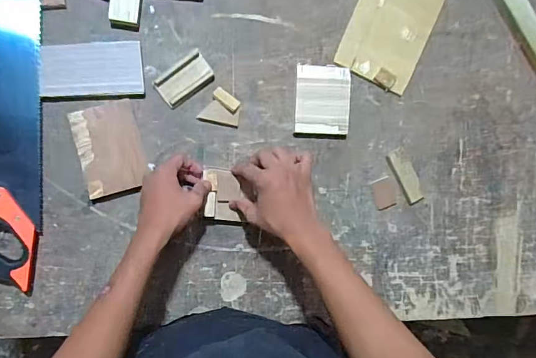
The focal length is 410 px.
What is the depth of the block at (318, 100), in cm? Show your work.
Opposite edges: (321, 65), (321, 136)
True size: about 10.8 cm
Size in pixels = 136 - 65 = 71 px
Distance = focal length * true size / size in pixels = 410 * 10.8 / 71 = 62.4 cm
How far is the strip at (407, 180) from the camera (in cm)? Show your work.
Opposite edges: (393, 150), (419, 202)
True size: about 9.2 cm
Size in pixels = sqrt((419 - 393)^2 + (202 - 150)^2) = 58 px
Distance = focal length * true size / size in pixels = 410 * 9.2 / 58 = 65.0 cm
